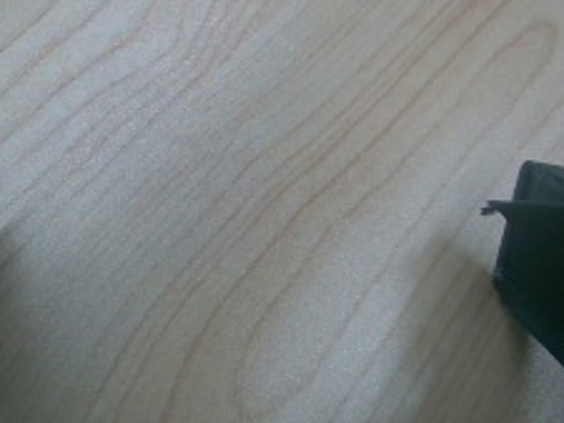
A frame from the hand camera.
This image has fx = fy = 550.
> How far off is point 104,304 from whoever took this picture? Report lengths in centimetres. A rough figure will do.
9 centimetres
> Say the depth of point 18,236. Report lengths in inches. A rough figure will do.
4 inches
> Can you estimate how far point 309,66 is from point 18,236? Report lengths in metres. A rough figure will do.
0.07 metres
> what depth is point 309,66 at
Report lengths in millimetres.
115 millimetres
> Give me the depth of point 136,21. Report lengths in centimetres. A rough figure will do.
11 centimetres
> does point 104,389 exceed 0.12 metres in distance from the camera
no
